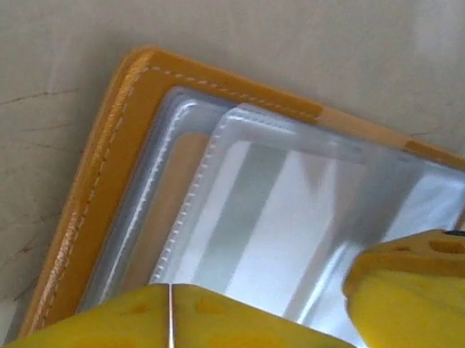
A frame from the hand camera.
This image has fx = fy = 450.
wrist-cam gripper alignment to the card holder at (149, 73) (cm; use signs: + is left and down) = (0.4, -4.6)
